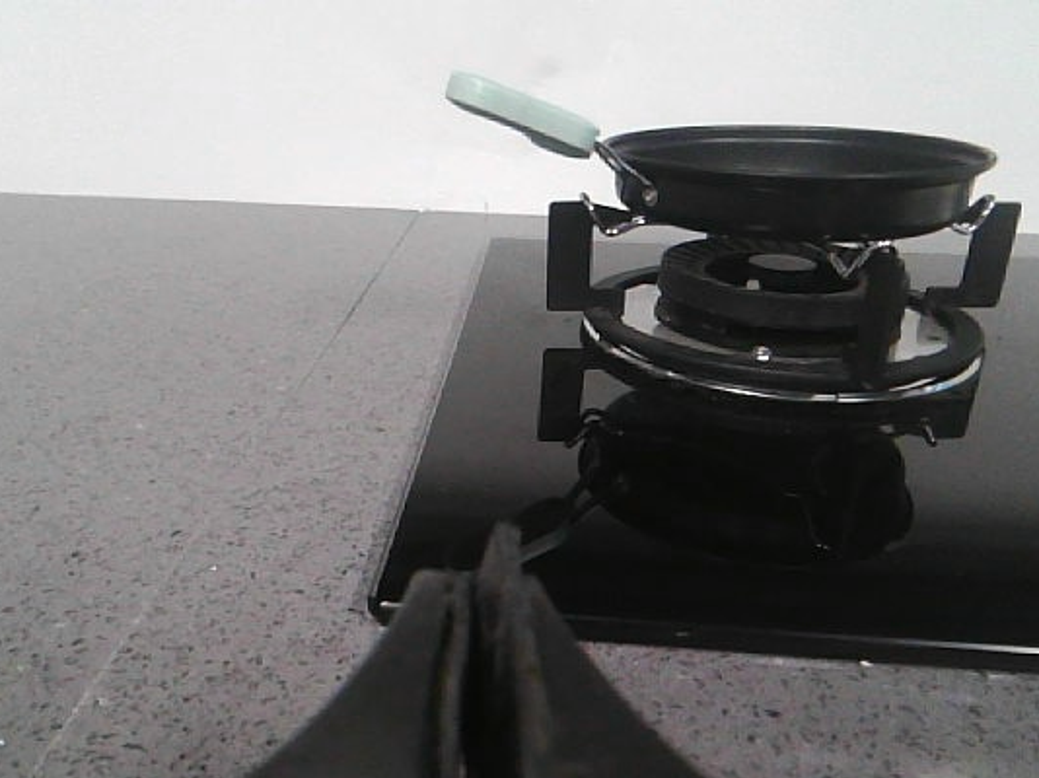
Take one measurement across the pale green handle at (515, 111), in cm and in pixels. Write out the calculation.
Real span ≈ 6.2 cm
Edge pixels: (447, 82), (594, 145)
Span in the image = √((594 - 447)² + (145 - 82)²) = 160 px
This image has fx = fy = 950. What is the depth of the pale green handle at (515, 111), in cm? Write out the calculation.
Depth = focal length × real span / span in the image = 950 × 6.2 / 160 = 36.8 cm
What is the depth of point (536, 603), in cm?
10.0
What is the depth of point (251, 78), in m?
0.684
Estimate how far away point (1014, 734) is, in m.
0.218
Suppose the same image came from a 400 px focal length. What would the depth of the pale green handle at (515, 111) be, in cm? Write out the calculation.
Depth = focal length × real span / span in the image = 400 × 6.2 / 160 = 15.5 cm
